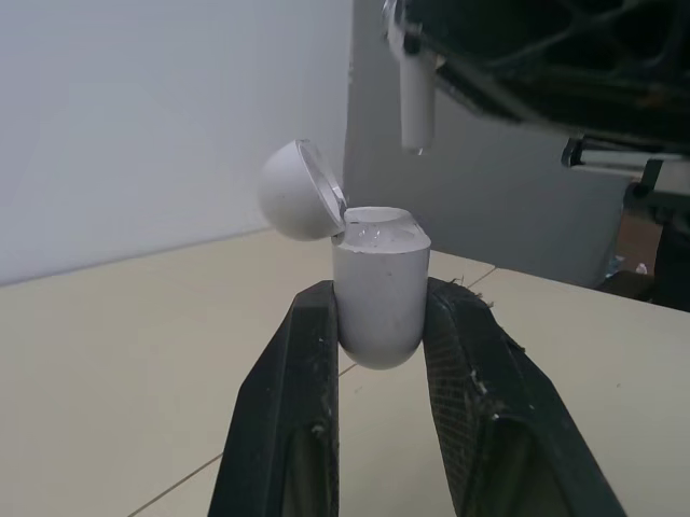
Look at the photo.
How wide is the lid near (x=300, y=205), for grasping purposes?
0.6 in

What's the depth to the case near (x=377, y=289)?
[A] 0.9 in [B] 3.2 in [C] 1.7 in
B

